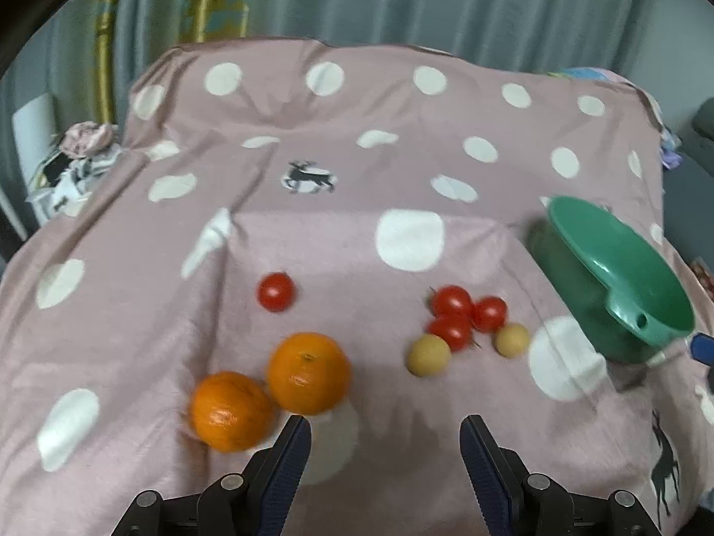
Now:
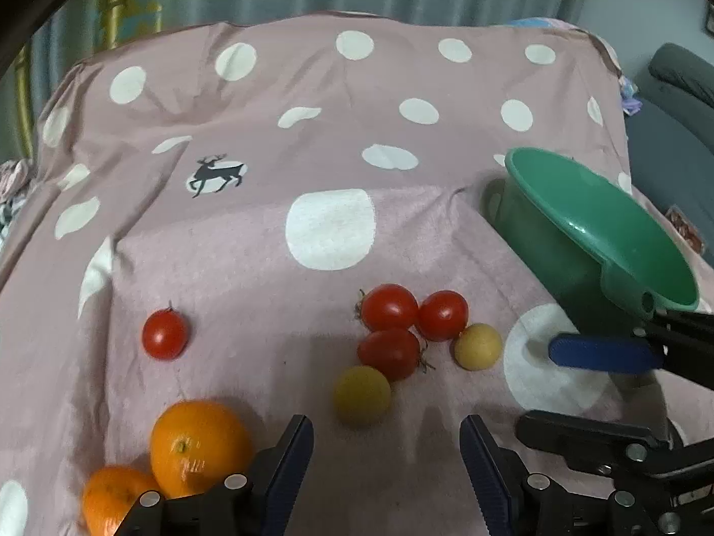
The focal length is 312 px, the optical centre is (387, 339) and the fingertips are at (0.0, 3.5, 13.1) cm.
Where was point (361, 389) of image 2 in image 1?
[431, 349]
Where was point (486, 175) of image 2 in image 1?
[531, 215]
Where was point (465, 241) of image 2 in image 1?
[510, 264]
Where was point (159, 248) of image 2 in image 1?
[272, 227]
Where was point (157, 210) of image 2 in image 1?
[261, 197]
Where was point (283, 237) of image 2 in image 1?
[374, 239]
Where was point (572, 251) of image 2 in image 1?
[589, 280]
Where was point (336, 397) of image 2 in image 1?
[408, 356]
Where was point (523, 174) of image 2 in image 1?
[560, 219]
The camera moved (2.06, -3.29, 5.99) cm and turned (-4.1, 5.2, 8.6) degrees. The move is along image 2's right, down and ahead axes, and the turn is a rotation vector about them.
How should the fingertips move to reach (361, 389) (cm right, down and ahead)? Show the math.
In image 1: (431, 349)
Lens distortion: small
Corrected for the turn = (431, 349) rotated by (4.1, -5.2, -8.6) degrees = (402, 322)
Shift in y = 322 - 389 = -67 px
Pixels from centre = 322 - 339 = -17 px
Depth = (focal length * move down - pixels from centre * move ahead) / shift = (312 * (-3.29) - (-17) * 5.99) / (-67) = (-1026.48 - (-101.83)) / (-67) = -924.65 / (-67) = 13.8 cm
Right of the camera = (x - centre x) * depth / focal length = (361 - 387) * 13.8 / 312 = -1.2 cm
Down from the camera = (y - centre y) * depth / focal length = (389 - 339) * 13.8 / 312 = 2.2 cm
Offset = (right, down, depth) - fingertips = (-1.2, 2.2, 13.8) - (0.0, 3.5, 13.1) = (-1.2, -1.3, 0.7) cm
If I closed now, would that point be between the fingertips? maybe
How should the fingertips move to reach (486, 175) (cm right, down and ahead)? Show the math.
In image 1: (531, 215)
Lens distortion: too large to triangulate
Depth: about 27.0 cm
Right of the camera: about 9.9 cm
Down from the camera: about -16.4 cm
Offset = (right, down, depth) - fingertips = (9.9, -16.4, 27.0) - (0.0, 3.5, 13.1) = (9.9, -19.9, 13.9) cm
If I closed now, would that point be between the fingertips? no
